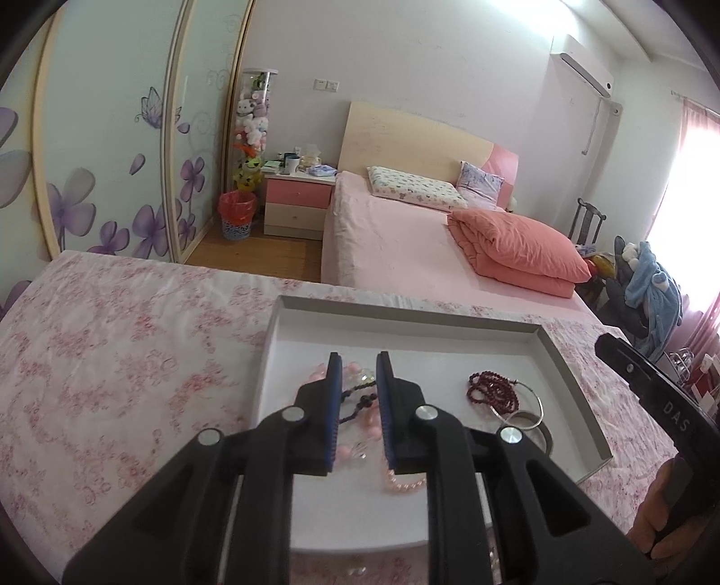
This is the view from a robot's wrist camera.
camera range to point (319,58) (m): 1.40
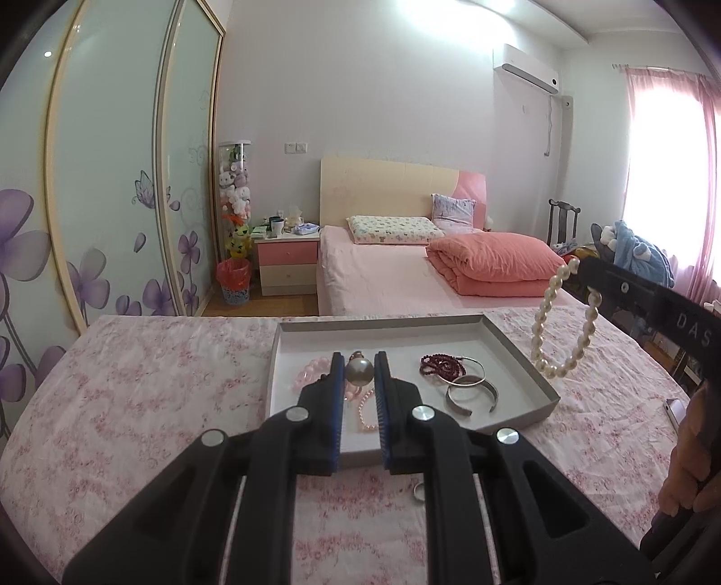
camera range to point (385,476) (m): 0.21
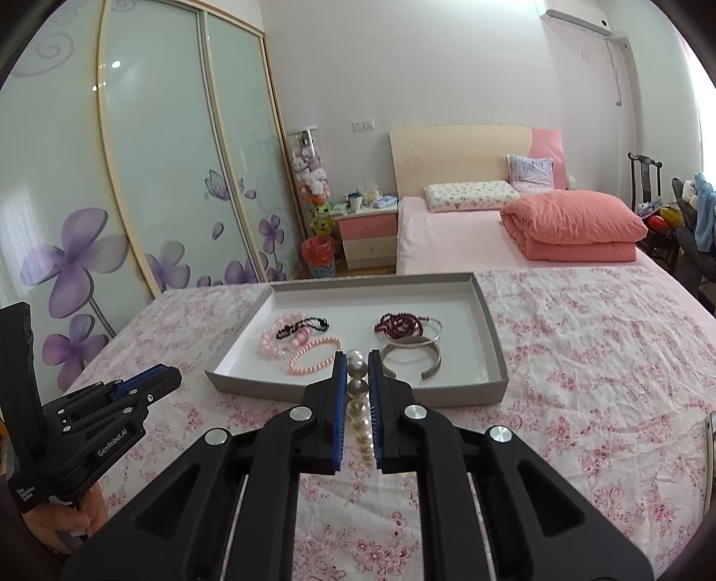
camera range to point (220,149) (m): 1.32
